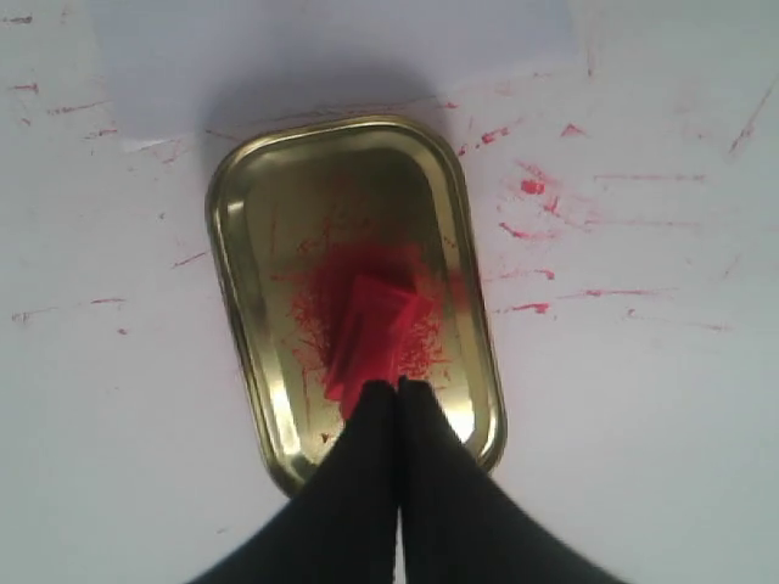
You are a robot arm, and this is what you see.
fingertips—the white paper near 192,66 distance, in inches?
About 5.6 inches.

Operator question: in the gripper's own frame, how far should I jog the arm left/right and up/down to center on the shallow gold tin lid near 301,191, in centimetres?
The alignment correction needed for the shallow gold tin lid near 301,191 in the gripper's frame is 3.1 centimetres left and 2.4 centimetres up.

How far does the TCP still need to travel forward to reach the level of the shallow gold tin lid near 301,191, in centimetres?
The shallow gold tin lid near 301,191 is 9.9 centimetres ahead.

